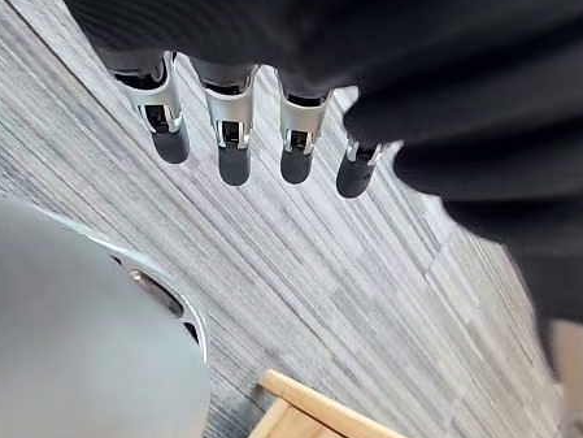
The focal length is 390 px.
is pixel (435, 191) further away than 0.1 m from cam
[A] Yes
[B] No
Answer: [B]
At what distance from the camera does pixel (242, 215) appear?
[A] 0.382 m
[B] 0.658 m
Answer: [B]
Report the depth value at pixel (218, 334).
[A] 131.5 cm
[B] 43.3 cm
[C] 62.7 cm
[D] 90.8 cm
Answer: [C]
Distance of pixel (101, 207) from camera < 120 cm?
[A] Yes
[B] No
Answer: [A]
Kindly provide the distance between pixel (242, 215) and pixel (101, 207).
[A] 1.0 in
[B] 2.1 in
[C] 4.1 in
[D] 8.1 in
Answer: [D]
